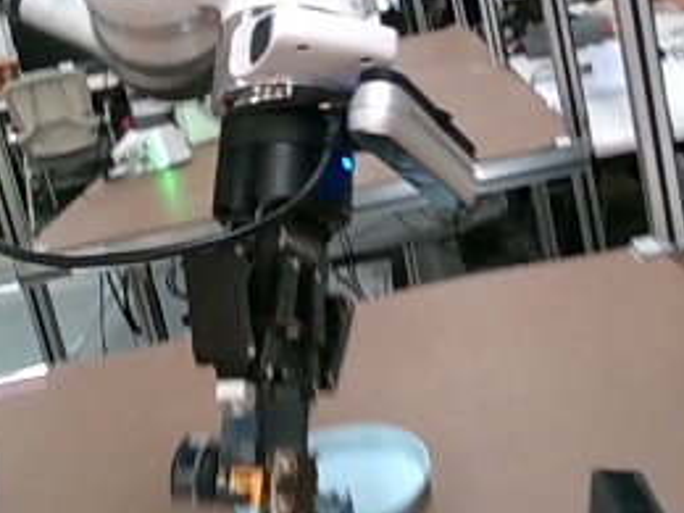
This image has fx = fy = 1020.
between the blue plate at pixel (338, 477) and the switch at pixel (232, 472) which is further from camera
=> the blue plate
Is the separation between the spot at (419, 172) and the camera under 0.3 m?
=> no
which one is more distant the spot at (146, 43) or the spot at (519, 161)
=> the spot at (519, 161)
Which is the more faraway one, the spot at (148, 488) or the spot at (519, 103)?
=> the spot at (519, 103)
What is the depth value of the spot at (303, 80)? (Unit: metres)
=> 0.532 m
Need depth of the spot at (664, 146) from the camera. (Unit: metres)
=> 1.360 m
If you measured straight from the switch at pixel (232, 472) to the spot at (148, 488) with a ruler, what would you get? (Unit: metres)
=> 0.538 m
